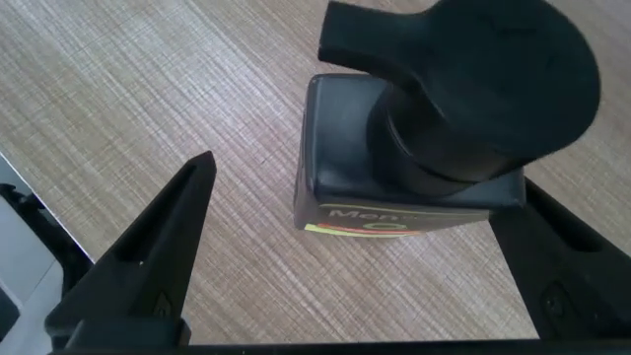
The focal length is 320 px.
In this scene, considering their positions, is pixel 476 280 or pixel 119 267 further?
pixel 476 280

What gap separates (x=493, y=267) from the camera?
18.6cm

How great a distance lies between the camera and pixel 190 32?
0.665 ft

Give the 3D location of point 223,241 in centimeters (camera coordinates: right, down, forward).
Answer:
(-5.0, 3.6, 17.4)

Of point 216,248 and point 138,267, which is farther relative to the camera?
point 216,248

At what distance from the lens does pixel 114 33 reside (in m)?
0.198

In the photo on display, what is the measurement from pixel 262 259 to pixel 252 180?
4.4cm

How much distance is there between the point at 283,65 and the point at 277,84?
14 mm

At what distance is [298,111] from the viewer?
7.78 inches

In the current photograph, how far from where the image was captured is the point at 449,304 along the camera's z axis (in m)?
0.178

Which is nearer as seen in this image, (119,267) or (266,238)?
(119,267)

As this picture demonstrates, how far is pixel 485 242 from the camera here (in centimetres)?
18.9

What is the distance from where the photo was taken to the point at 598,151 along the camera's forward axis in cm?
21.1

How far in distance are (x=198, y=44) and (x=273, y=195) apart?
0.352 ft

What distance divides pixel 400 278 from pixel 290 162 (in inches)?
3.58

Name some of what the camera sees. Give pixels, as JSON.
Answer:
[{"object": "black cap", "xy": [473, 80]}, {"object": "dark container", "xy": [339, 148]}]

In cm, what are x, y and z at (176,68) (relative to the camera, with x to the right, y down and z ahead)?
(-8.5, -6.5, 19.7)

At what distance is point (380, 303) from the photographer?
0.175m
